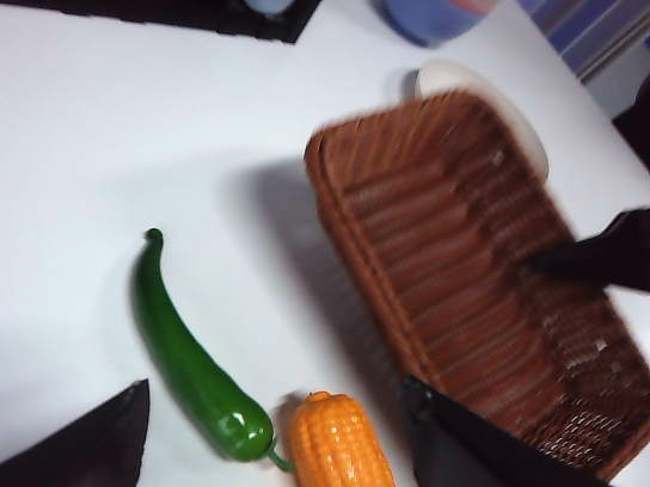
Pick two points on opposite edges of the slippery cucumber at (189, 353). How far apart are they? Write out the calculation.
Actual size ≈ 14.5 cm
Opposite edges: (136, 261), (252, 461)
Size in the image = sqrt((252 - 136)^2 + (461 - 261)^2) = 231 px
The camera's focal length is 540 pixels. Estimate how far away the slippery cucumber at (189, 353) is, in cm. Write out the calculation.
Distance from the camera = focal length * actual size / size in the image = 540 * 14.5 / 231 = 33.9 cm
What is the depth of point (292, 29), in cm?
56.2
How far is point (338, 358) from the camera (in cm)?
40.2
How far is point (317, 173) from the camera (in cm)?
34.2
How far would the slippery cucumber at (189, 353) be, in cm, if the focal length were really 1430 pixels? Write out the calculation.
Distance from the camera = focal length * actual size / size in the image = 1430 * 14.5 / 231 = 89.8 cm
